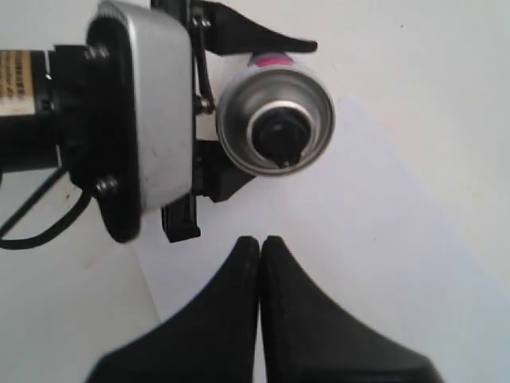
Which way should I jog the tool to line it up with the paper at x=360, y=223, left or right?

right

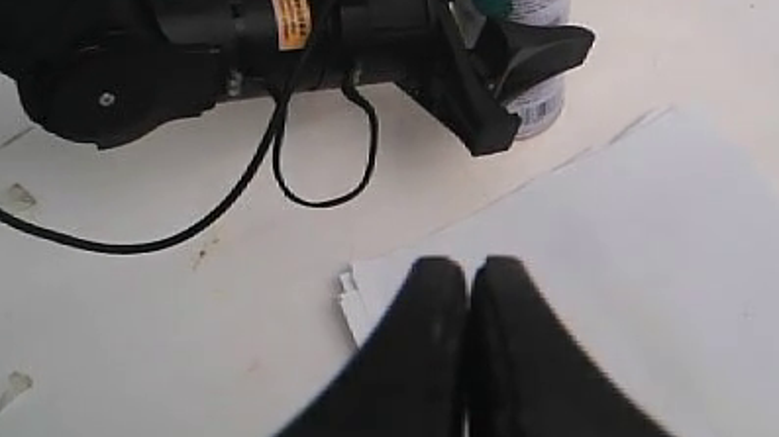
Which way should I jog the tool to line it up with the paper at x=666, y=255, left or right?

right

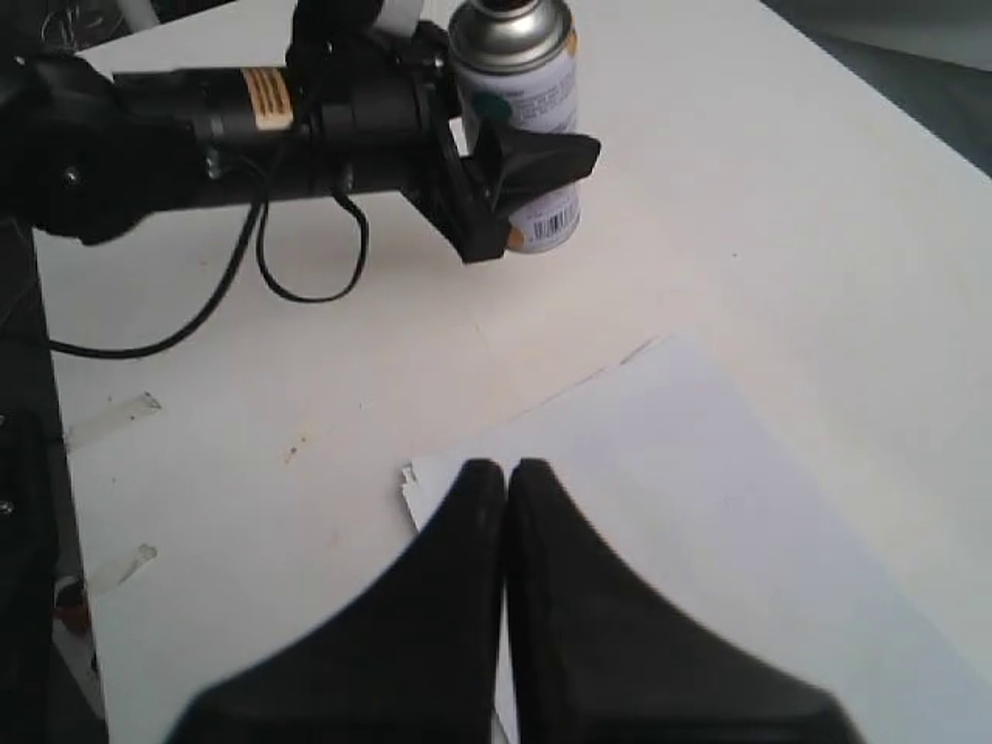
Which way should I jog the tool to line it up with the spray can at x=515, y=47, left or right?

right

